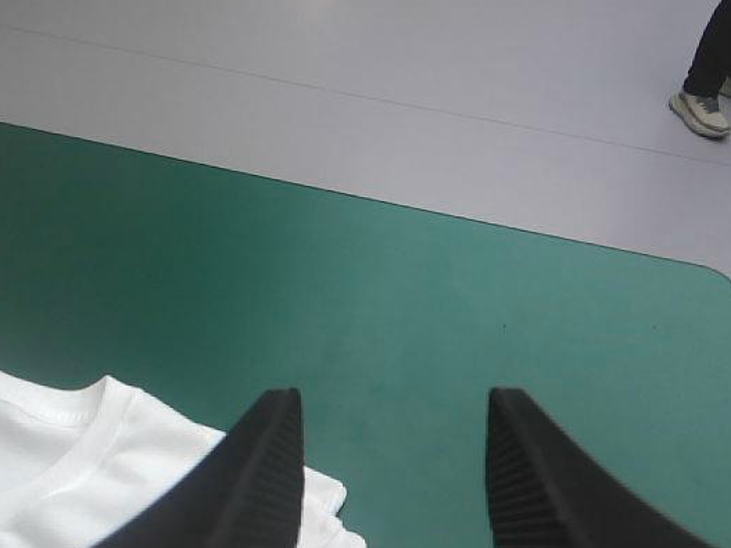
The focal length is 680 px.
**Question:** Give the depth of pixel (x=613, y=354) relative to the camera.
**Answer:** roughly 0.594 meters

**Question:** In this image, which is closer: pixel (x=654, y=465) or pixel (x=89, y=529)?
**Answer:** pixel (x=89, y=529)

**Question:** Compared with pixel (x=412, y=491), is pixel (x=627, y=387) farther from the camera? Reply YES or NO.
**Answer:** YES

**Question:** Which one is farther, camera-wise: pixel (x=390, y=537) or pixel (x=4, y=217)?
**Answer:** pixel (x=4, y=217)

